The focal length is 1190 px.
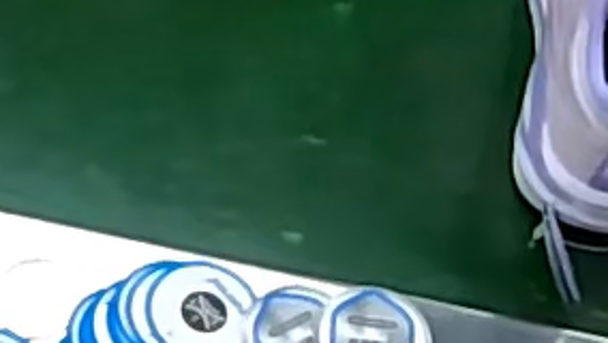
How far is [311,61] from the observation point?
598mm

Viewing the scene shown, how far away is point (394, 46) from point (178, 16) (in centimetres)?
11.0

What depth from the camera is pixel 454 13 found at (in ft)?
2.039

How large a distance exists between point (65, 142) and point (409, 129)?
0.166m

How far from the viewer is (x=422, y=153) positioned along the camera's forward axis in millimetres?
578

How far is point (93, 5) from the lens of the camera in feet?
1.963

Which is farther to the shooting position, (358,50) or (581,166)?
(358,50)

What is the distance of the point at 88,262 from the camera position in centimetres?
51.8

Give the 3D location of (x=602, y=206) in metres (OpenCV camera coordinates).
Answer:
(0.134, 0.016, 0.544)

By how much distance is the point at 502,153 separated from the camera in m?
0.580

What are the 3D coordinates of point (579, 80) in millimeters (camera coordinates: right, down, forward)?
(119, -39, 523)

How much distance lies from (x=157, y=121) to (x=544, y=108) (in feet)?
0.598

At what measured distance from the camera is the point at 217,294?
501 mm

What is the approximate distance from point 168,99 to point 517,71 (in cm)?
17.4

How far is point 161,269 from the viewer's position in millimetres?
501

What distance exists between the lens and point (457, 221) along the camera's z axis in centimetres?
56.0

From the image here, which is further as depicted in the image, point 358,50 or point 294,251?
point 358,50

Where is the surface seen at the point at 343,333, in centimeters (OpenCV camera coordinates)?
(1.7, 6.8, 50.0)

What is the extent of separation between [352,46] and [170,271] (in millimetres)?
167

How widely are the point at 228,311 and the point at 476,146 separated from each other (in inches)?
6.26
